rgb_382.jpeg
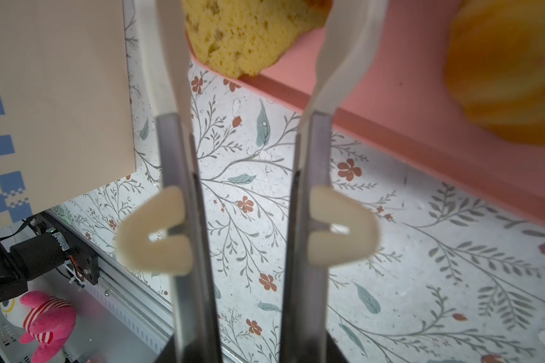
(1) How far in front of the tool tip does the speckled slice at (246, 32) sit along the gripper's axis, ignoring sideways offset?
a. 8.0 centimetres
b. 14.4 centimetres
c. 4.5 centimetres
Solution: a
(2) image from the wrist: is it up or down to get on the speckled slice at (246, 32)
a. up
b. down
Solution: a
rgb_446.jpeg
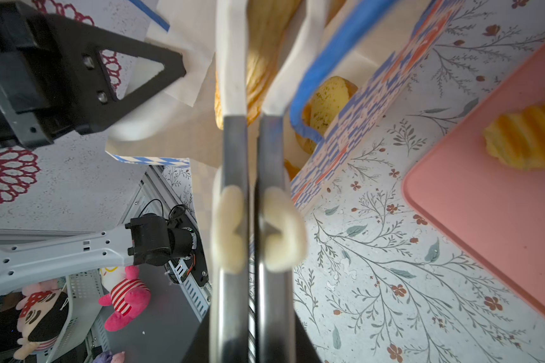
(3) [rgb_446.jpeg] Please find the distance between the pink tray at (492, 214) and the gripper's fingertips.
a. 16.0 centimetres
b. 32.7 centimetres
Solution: b
